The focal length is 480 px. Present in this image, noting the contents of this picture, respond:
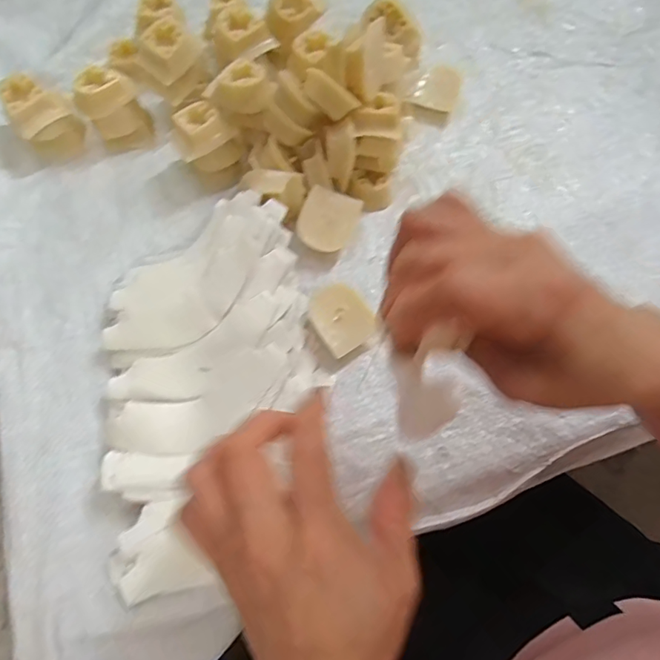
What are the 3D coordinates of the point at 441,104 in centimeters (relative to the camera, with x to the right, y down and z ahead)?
(9.7, -19.6, 41.5)

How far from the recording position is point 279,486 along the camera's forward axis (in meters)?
0.205

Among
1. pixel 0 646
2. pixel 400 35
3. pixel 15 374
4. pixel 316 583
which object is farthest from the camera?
pixel 400 35

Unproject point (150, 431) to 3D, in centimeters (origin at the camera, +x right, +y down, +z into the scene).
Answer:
(-10.7, 6.1, 28.4)

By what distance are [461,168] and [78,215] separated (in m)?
0.305

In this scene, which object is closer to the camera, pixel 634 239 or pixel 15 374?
pixel 15 374

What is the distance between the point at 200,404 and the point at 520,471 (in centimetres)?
20.7

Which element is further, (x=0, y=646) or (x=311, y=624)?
(x=0, y=646)

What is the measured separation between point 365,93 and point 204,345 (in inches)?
8.23

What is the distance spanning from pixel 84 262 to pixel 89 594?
0.714 feet

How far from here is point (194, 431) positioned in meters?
0.288

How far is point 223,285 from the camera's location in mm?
302

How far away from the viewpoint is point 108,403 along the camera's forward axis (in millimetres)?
301

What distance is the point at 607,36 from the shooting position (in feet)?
1.555

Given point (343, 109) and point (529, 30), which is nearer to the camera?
point (343, 109)

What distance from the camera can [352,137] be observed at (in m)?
0.338

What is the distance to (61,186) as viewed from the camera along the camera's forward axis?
373 mm

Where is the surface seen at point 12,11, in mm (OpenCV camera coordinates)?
(-291, -291, 438)

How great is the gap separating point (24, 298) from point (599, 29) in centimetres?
57.3

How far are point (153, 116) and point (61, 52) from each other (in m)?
0.100

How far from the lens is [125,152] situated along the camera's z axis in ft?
1.268

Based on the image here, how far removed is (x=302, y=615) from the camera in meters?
0.186

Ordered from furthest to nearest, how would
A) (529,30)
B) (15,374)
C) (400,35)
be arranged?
(529,30) → (400,35) → (15,374)
